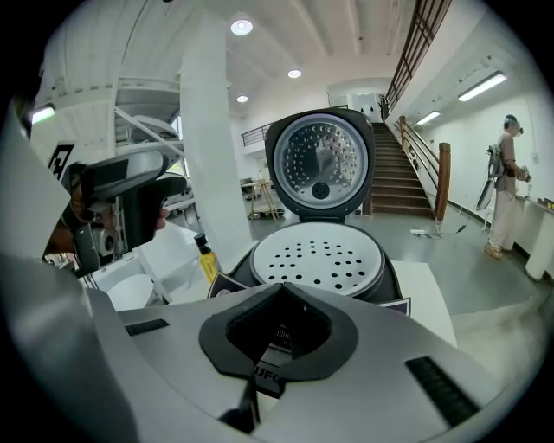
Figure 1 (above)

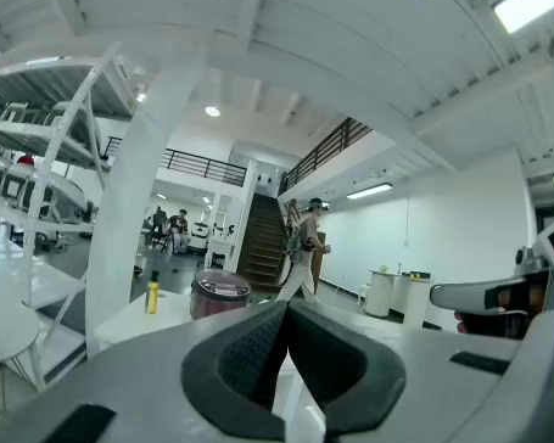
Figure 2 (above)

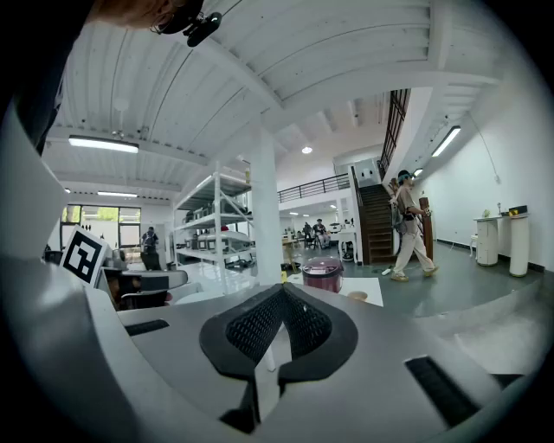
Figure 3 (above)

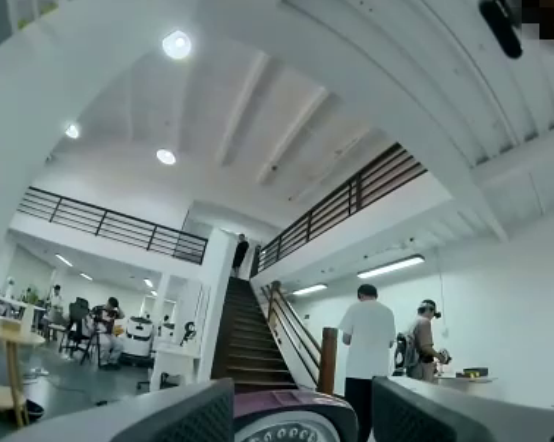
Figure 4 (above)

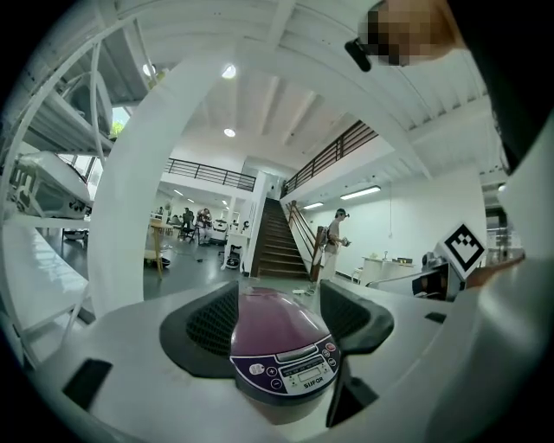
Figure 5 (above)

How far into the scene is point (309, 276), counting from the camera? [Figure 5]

2.80 metres

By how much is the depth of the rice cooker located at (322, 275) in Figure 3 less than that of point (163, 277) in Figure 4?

4.66 metres

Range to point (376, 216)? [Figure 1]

1.93 metres

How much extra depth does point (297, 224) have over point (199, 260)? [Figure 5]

1.86 metres

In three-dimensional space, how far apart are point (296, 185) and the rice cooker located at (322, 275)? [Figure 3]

7.54 metres

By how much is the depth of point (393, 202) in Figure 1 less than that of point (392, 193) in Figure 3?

2.03 metres

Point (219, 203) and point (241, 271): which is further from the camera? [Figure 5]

Point (219, 203)

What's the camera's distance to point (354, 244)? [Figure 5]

3.29 metres

